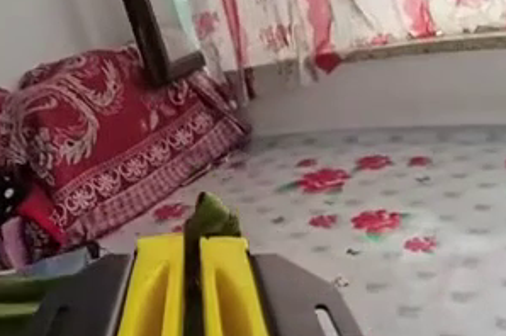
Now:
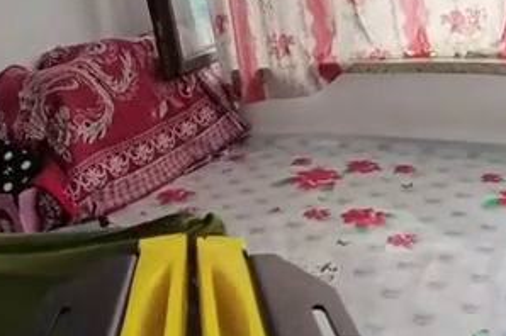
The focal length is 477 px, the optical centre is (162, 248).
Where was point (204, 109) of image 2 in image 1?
[199, 115]
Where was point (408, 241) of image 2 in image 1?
[427, 245]
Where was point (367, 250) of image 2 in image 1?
[381, 258]
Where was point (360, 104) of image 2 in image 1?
[365, 94]
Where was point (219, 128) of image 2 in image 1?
[218, 133]
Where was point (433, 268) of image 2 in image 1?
[459, 276]
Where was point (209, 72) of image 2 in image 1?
[201, 74]
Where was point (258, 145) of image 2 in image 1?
[260, 148]
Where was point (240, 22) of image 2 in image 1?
[233, 18]
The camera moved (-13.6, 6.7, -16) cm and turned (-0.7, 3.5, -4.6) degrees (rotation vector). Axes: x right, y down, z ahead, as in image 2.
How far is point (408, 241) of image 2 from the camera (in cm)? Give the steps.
Match in image 1: (427, 245)
Lens distortion: too large to triangulate
Depth by eye: about 165.8 cm
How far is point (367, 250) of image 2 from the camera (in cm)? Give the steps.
Match in image 1: (381, 258)
Lens distortion: too large to triangulate
Depth by eye: about 166.6 cm
